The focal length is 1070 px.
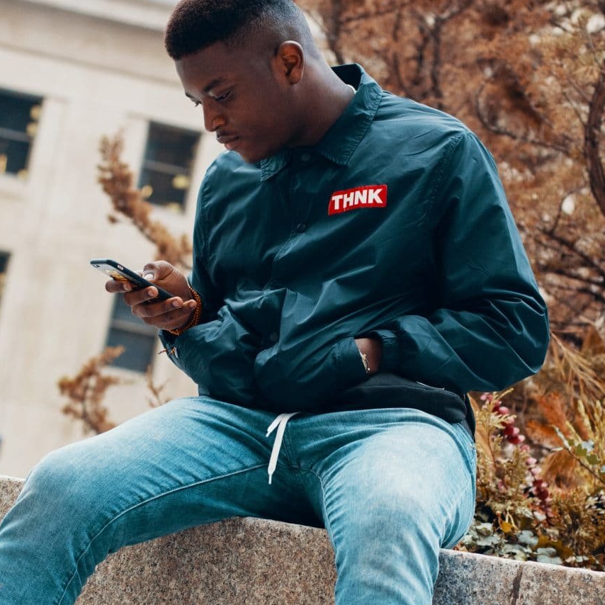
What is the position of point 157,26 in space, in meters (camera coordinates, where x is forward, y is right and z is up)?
(19.51, -2.65, 5.04)

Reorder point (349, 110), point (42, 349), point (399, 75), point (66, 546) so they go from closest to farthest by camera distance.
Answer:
point (66, 546) → point (349, 110) → point (399, 75) → point (42, 349)

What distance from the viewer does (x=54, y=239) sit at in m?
19.2

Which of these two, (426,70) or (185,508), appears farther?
(426,70)

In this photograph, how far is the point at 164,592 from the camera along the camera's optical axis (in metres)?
2.67

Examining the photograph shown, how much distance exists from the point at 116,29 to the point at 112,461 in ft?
60.7

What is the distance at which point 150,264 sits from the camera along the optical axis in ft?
8.51

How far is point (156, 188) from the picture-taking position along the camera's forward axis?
769 inches

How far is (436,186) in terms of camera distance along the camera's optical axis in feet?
8.10

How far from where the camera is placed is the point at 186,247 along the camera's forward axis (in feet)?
23.8

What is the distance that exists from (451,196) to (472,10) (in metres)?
4.82

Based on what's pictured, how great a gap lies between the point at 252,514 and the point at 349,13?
517cm

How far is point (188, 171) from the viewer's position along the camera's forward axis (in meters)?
19.5

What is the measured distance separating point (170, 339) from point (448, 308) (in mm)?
719

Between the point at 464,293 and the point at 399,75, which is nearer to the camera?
the point at 464,293

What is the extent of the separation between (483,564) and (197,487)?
66 centimetres

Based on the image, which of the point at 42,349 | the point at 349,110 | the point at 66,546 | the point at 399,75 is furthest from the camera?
the point at 42,349

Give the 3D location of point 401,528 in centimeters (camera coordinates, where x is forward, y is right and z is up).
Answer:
(198, 18, -42)

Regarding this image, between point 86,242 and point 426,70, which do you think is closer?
point 426,70

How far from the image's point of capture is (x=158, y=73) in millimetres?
19771

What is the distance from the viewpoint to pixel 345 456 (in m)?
2.28

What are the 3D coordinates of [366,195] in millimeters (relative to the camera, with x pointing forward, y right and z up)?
(2512, 150, 250)

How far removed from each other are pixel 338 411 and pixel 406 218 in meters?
0.47
